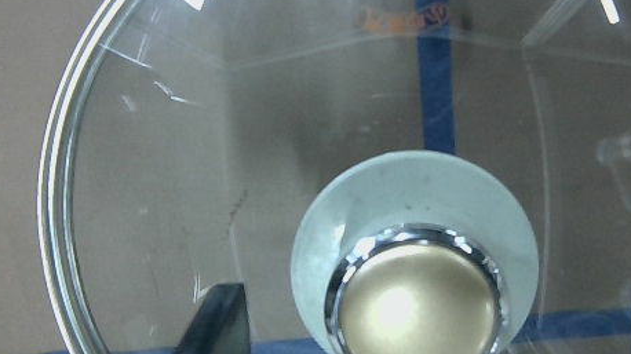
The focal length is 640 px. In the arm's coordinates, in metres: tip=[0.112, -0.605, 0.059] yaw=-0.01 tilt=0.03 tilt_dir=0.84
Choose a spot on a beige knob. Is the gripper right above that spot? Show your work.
Beige knob: at (418, 305)
Going straight down, the gripper lands at: (440, 300)
Offset right in the picture ~ -0.006 m
Offset up in the picture ~ 0.004 m
Picture right, in the arm's axes = (cos(yaw), sin(yaw)) = (cos(-0.01), sin(-0.01)) = (1.000, -0.010)
Picture up, in the arm's axes = (-sin(yaw), cos(yaw)) = (0.010, 1.000)
Move = offset right * picture right + offset up * picture up = -0.006 * (1.000, -0.010) + 0.004 * (0.010, 1.000) = (-0.006, 0.004) m
Goal = tip + move = (0.112, -0.605) + (-0.006, 0.004) = (0.106, -0.601) m
Length of the move = sqrt((-0.006)**2 + 0.004**2) = 0.007 m
Lined up (within 0.02 m)? 0.007 < 0.02, so yes
